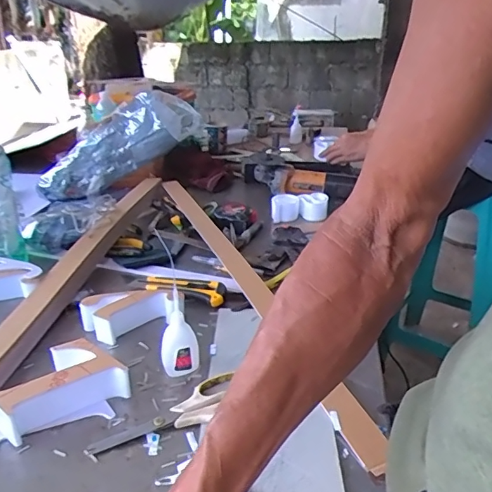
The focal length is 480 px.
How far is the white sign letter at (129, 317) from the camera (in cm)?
68.0
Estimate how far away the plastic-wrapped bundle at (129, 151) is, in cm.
117.2
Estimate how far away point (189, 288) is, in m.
0.75
